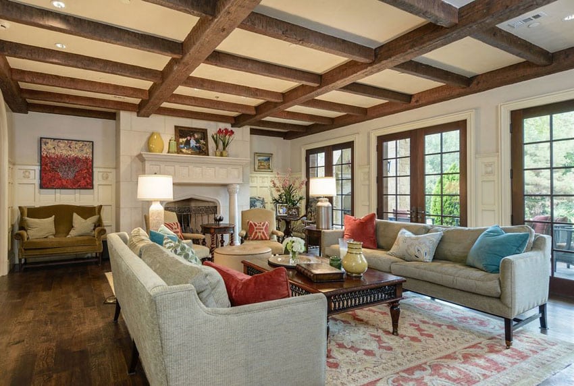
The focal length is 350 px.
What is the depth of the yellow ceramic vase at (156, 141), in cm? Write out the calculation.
Opposite edges: (155, 131), (155, 153)
Physical span ≈ 35.4 cm
Span in the image = 153 − 131 = 22 px
Distance = focal length × physical span / span in the image = 350 × 35.4 / 22 = 563.2 cm
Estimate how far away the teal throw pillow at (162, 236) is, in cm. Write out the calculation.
Opposite edges: (149, 235), (178, 240)
Physical span ≈ 23.8 cm
Span in the image = √((178 − 149)² + (240 − 235)²) = 29 px
Distance = focal length × physical span / span in the image = 350 × 23.8 / 29 = 287.2 cm
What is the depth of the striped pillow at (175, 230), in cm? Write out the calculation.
Opposite edges: (164, 222), (184, 239)
Physical span ≈ 36.2 cm
Span in the image = √((184 − 164)² + (239 − 222)²) = 26 px
Distance = focal length × physical span / span in the image = 350 × 36.2 / 26 = 487.3 cm
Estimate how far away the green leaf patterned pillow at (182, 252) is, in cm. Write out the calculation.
Opposite edges: (163, 242), (201, 263)
Physical span ≈ 29.6 cm
Span in the image = √((201 − 163)² + (263 − 242)²) = 43 px
Distance = focal length × physical span / span in the image = 350 × 29.6 / 43 = 240.9 cm
